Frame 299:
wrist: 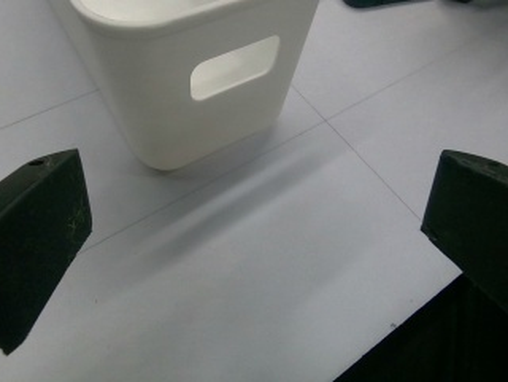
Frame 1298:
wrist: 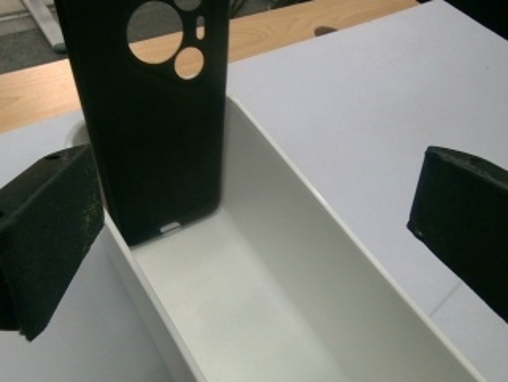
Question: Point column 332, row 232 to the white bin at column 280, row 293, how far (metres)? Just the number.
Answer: 0.08

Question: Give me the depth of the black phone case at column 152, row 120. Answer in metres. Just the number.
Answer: 0.18

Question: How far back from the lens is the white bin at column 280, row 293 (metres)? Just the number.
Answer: 0.23

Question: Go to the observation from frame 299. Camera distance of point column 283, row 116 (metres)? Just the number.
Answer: 0.21

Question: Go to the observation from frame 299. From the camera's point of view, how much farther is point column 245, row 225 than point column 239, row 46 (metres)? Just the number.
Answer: 0.05

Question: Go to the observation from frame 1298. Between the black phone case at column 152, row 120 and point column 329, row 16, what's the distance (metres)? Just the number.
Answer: 0.45

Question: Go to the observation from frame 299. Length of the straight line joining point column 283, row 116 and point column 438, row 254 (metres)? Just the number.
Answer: 0.11

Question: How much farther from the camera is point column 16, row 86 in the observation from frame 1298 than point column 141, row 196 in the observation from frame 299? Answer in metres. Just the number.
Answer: 0.15

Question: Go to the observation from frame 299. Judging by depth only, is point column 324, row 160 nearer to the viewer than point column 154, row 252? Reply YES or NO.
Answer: NO

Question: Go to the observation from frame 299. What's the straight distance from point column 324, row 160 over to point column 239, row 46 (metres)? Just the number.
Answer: 0.09

